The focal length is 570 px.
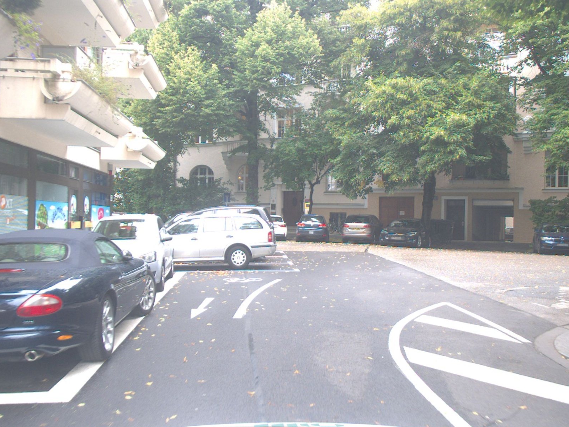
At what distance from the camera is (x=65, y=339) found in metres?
4.87

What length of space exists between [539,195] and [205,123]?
21226mm

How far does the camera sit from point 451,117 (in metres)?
25.4

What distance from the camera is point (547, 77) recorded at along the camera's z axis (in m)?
29.9

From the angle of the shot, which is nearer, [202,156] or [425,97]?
[425,97]

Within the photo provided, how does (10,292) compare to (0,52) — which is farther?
(0,52)

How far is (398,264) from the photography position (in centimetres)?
1722

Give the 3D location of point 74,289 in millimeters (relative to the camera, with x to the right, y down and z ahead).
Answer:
(-1882, 646, 5090)

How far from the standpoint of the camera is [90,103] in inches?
487

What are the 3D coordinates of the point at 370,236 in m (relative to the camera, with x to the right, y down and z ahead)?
(4.49, 1.12, 30.15)

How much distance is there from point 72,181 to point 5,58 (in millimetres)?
9090

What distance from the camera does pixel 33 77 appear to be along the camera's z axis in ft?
38.0

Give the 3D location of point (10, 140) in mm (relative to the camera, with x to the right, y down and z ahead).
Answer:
(-5915, -1504, 12256)

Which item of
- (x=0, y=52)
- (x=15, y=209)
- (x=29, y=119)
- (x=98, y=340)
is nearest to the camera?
(x=98, y=340)

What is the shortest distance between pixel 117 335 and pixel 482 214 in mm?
40303

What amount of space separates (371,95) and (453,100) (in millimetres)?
3866

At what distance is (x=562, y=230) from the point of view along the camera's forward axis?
1117 inches

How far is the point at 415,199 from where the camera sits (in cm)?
3887

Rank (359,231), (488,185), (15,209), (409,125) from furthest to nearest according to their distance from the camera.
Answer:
(488,185), (359,231), (409,125), (15,209)

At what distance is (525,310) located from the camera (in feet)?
31.4

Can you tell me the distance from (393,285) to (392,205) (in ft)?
91.7

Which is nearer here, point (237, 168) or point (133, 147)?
point (133, 147)

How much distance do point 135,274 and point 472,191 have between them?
3335cm
